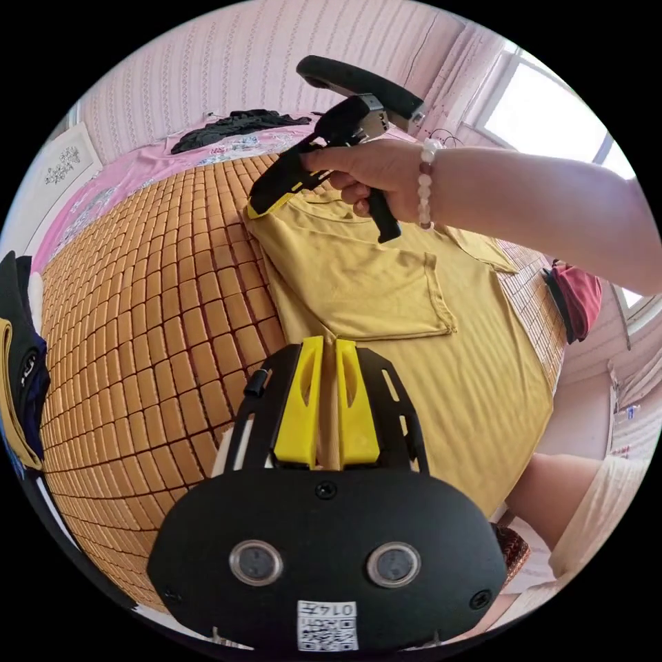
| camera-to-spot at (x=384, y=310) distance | 10.2 inches |
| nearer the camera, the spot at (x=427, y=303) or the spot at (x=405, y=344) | the spot at (x=405, y=344) |
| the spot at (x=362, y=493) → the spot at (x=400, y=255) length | 13.8 inches |
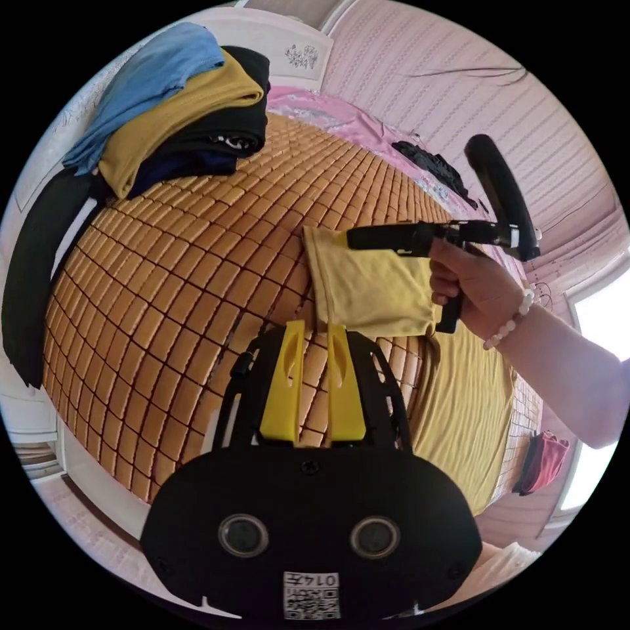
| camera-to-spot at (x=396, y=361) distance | 9.8 inches |
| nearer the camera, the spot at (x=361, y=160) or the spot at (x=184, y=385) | the spot at (x=184, y=385) |
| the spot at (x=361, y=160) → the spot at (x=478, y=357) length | 25.5 inches |
